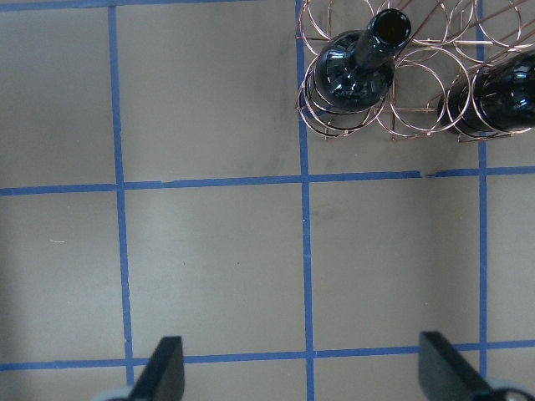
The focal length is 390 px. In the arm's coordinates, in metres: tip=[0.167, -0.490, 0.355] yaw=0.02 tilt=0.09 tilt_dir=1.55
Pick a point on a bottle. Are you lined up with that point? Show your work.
Bottle: at (354, 70)
Where the gripper would land: (278, 244)
Offset right in the image: about 0.061 m
Offset up in the image: about 0.166 m
Image right, in the arm's axes = (cos(yaw), sin(yaw)) = (cos(0.02), sin(0.02)) = (1.000, 0.020)
Image up, in the arm's axes = (-sin(yaw), cos(yaw)) = (-0.020, 1.000)
Move = offset right * image right + offset up * image up = 0.061 * (1.000, 0.020) + 0.166 * (-0.020, 1.000) = (0.058, 0.167) m
Goal = tip + move = (0.167, -0.490) + (0.058, 0.167) = (0.225, -0.323) m
Distance to move = sqrt(0.058^2 + 0.167^2) = 0.177 m
Lined up (within 0.02 m)? 0.177 >= 0.02, so no
